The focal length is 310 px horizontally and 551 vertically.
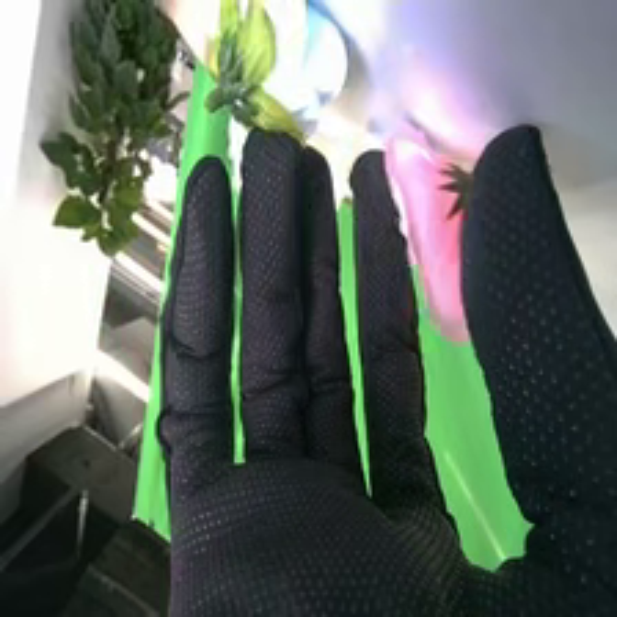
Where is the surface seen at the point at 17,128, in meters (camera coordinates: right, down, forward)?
(-2.073, -0.710, 2.183)

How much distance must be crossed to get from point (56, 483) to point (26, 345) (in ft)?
2.31

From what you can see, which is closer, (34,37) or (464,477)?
(464,477)

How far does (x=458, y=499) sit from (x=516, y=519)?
0.748 feet

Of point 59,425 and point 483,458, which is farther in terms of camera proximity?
point 59,425

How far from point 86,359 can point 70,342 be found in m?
0.28

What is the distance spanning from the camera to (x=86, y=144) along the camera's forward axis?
2.55m

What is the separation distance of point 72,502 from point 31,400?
0.80 m

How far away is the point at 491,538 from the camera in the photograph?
48.79 inches

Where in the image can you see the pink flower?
(436,268)

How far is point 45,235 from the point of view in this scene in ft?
8.40

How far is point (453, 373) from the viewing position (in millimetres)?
1222

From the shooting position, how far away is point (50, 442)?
292.0 cm

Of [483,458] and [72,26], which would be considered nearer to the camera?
[483,458]

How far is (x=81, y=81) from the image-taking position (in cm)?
241.4

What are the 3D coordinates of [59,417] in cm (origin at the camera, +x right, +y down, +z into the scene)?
(-252.6, 62.4, 308.7)

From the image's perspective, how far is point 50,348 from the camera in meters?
2.85

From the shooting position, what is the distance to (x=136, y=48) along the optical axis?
237.5 cm
